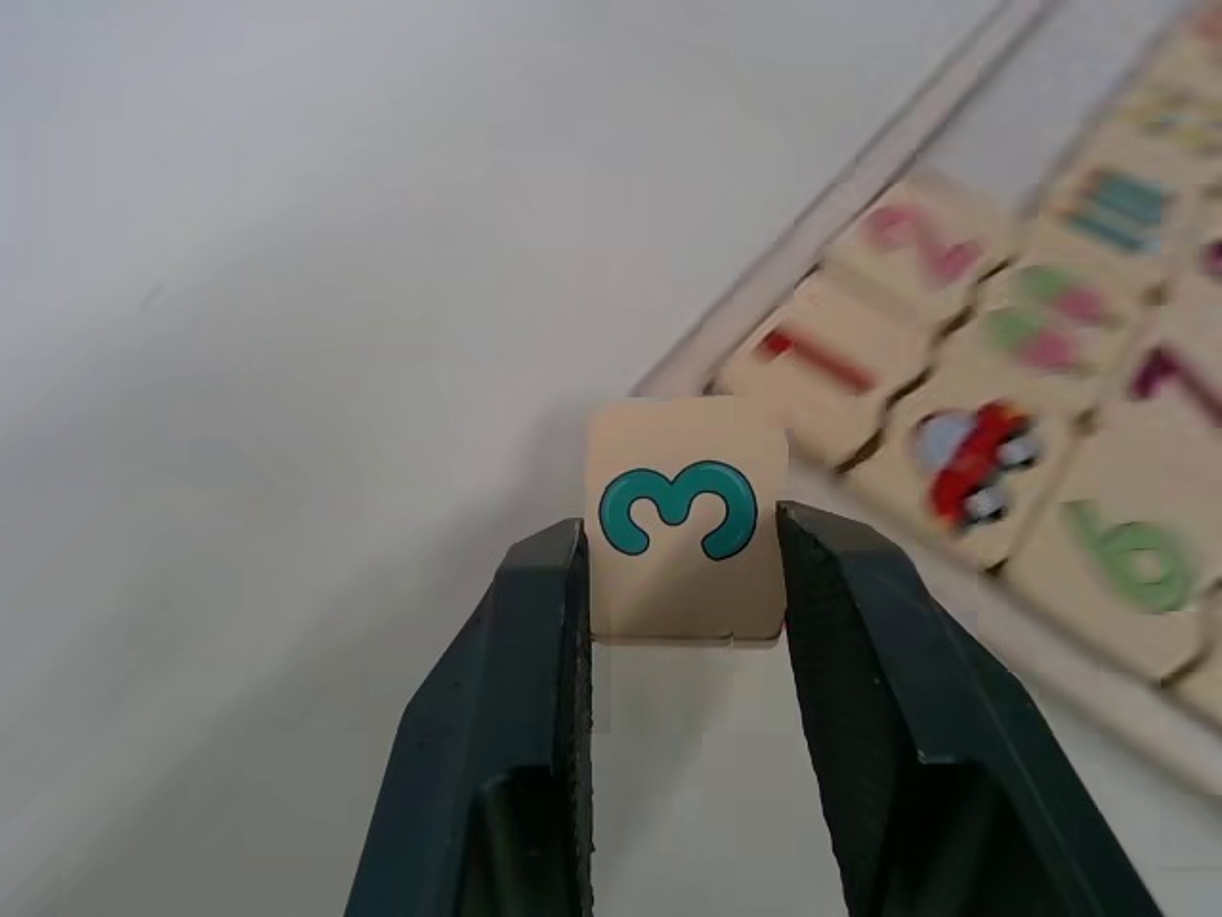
width check, the matt pale-wood tile vs 4.8 centimetres: is it wider
Reply YES or NO.
Answer:
NO
